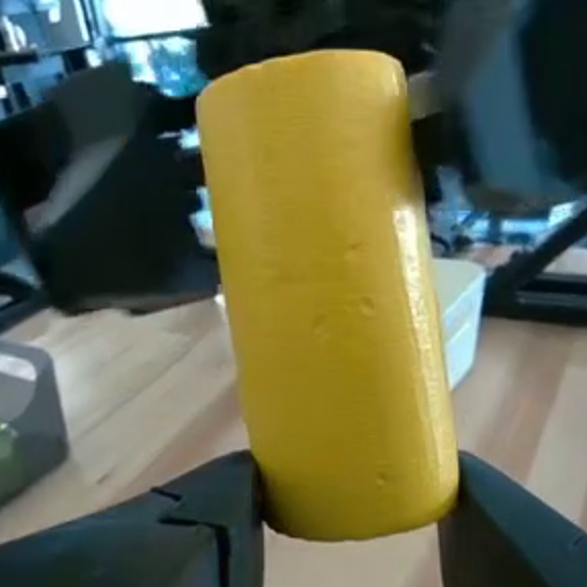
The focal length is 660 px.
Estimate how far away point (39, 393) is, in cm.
47.7
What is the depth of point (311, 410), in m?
0.094
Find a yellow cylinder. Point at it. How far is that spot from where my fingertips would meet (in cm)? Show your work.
Where the fingertips would meet: pixel (346, 487), depth ≈ 11.0 cm
Yellow cylinder: pixel (311, 174), depth ≈ 9.2 cm
Ahead = object depth - fingertip depth = 9.2 - 11.0 = -1.8 cm
Right of the fingertips ≈ -0.6 cm
Down from the fingertips ≈ -4.6 cm
Straight-line distance = sqrt(ahead^2 + right^2 + down^2) = sqrt((-1.8)^2 + (-0.6)^2 + (-4.6)^2) = 5.0 cm
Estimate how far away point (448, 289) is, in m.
0.540
